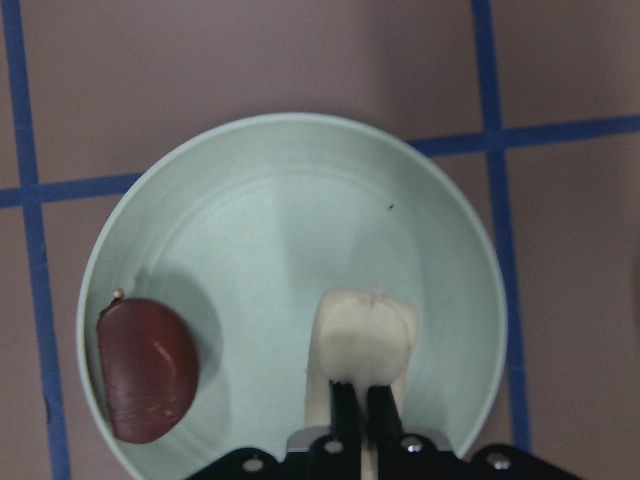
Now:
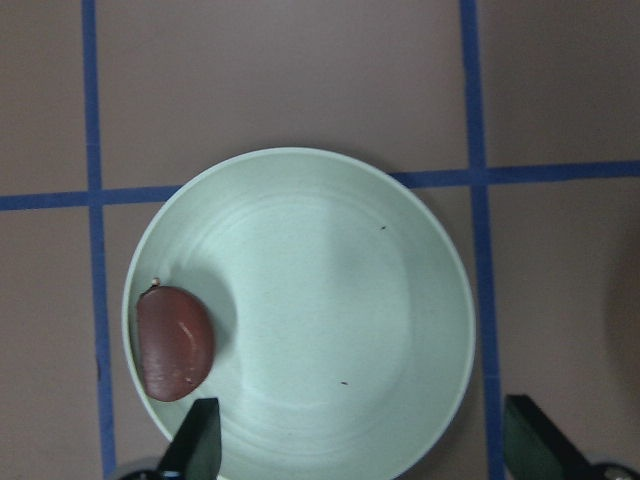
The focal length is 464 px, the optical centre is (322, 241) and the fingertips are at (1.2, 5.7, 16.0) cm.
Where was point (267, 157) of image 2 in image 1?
[249, 128]
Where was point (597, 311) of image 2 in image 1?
[625, 287]
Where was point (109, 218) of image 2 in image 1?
[50, 219]
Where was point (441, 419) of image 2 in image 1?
[471, 425]
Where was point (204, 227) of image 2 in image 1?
[175, 221]
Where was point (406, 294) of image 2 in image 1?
[420, 283]
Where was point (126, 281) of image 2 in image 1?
[79, 297]
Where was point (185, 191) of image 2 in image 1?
[149, 178]
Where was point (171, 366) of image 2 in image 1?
[145, 399]
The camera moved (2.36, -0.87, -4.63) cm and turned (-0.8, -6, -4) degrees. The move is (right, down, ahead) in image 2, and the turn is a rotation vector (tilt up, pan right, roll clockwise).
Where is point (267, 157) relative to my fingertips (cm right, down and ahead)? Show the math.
In image 1: (249, 128)
Lens distortion: small
With the camera's turn undone = (249, 128) rotated by (0.8, 6, 4) degrees = (306, 119)
Disparity in x = 306 - 267 = 39 px
Pixels from centre = 306 - 322 = -16 px
Depth = (focal length × move right - pixels from centre × move ahead) / disparity = (464 × 2.36 - (-16) × (-4.63)) / 39 = (1095.04 - 74.08) / 39 = 1020.96 / 39 = 26.2 cm
Right of the camera = (x - centre x) × depth / focal length = (267 - 322) × 26.2 / 464 = -3.1 cm
Down from the camera = (y - centre y) × depth / focal length = (157 - 241) × 26.2 / 464 = -4.7 cm
Offset = (right, down, depth) - fingertips = (-3.1, -4.7, 26.2) - (1.2, 5.7, 16.0) = (-4.3, -10.4, 10.2) cm
Between the fingers? no
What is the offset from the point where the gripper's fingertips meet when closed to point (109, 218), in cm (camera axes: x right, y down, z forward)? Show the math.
In image 1: (50, 219)
Lens distortion: small
With the camera's turn undone = (50, 219) rotated by (0.8, 6, 4) degrees = (114, 198)
Disparity in y = 198 - 218 = -20 px
Pixels from centre = 198 - 241 = -43 px
Depth = (focal length × move down - pixels from centre × move ahead) / disparity = (464 × (-0.87) - (-43) × (-4.63)) / (-20) = (-403.68 - 199.09) / (-20) = -602.77 / (-20) = 30.1 cm
Right of the camera = (x - centre x) × depth / focal length = (109 - 322) × 30.1 / 464 = -13.8 cm
Down from the camera = (y - centre y) × depth / focal length = (218 - 241) × 30.1 / 464 = -1.5 cm
Offset = (right, down, depth) - fingertips = (-13.8, -1.5, 30.1) - (1.2, 5.7, 16.0) = (-15.0, -7.2, 14.1) cm
Between the fingers? no
